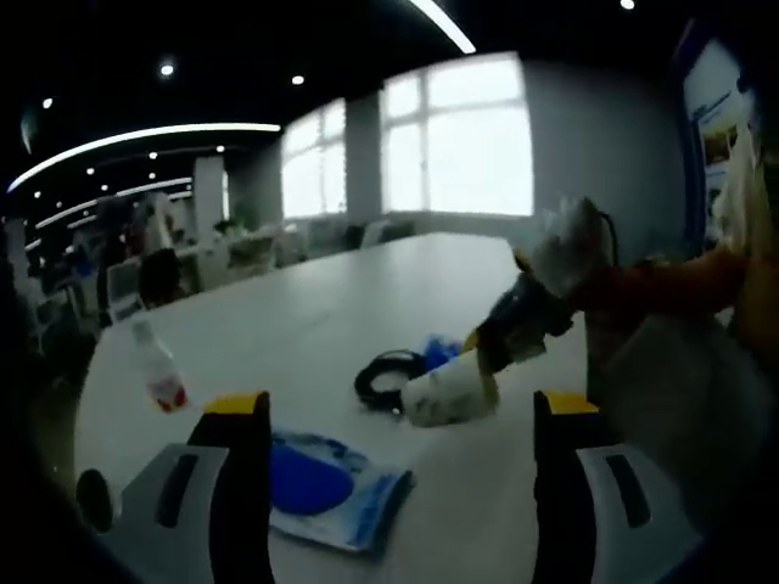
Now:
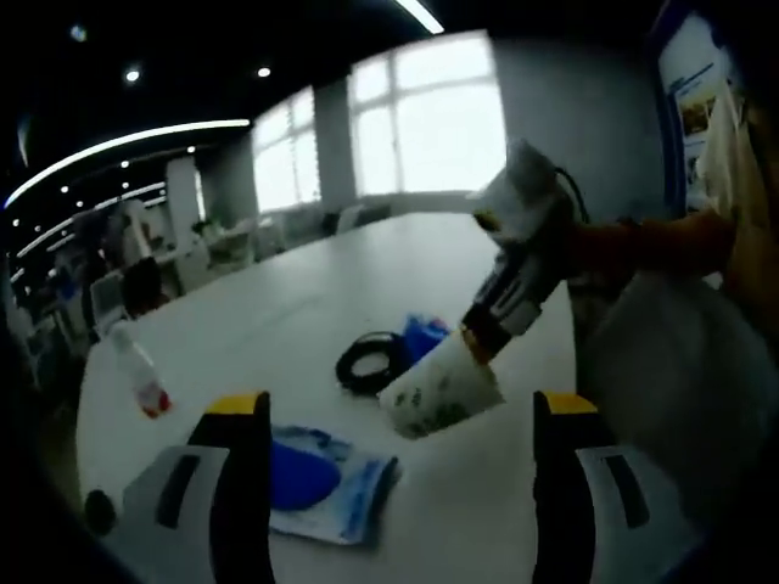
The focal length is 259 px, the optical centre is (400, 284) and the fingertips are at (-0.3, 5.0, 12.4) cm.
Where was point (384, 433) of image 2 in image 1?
[399, 449]
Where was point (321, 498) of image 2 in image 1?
[333, 505]
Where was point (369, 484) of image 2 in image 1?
[381, 497]
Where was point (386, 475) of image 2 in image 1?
[399, 488]
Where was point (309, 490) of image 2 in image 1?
[321, 498]
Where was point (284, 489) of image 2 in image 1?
[294, 494]
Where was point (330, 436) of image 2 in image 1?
[346, 447]
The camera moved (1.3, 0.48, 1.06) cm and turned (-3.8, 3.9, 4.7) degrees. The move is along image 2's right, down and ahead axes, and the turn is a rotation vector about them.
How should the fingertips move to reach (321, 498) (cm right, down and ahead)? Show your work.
Same point in image 1: (333, 505)
Lens distortion: too large to triangulate
Estimated depth ≈ 16.5 cm
Right of the camera ≈ -7.1 cm
Down from the camera ≈ 19.2 cm
Offset = (right, down, depth) - fingertips = (-7.1, 19.2, 16.5) - (-0.3, 5.0, 12.4) = (-6.8, 14.2, 4.1) cm
Would closing now pinch that exact spot? no
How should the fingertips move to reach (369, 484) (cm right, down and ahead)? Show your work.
Same point in image 1: (381, 497)
Lens distortion: too large to triangulate
Estimated depth ≈ 17.2 cm
Right of the camera ≈ -2.7 cm
Down from the camera ≈ 17.2 cm
Offset = (right, down, depth) - fingertips = (-2.7, 17.2, 17.2) - (-0.3, 5.0, 12.4) = (-2.4, 12.2, 4.8) cm
Would closing now pinch that exact spot? no
